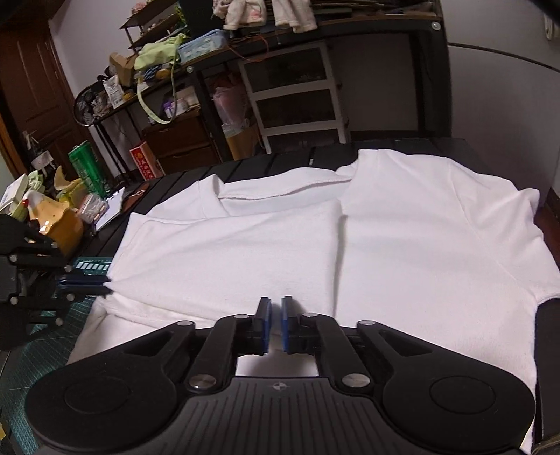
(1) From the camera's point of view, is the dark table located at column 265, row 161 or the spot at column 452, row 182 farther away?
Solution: the dark table located at column 265, row 161
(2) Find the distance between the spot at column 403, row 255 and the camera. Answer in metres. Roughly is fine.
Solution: 0.17 metres
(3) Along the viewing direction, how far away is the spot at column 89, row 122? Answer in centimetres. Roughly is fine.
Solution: 151 centimetres
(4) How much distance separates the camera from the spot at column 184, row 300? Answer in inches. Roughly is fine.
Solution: 7 inches
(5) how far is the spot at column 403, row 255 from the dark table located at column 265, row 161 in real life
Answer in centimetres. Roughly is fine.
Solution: 27 centimetres
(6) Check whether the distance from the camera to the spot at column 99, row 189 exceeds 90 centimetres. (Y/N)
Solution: N
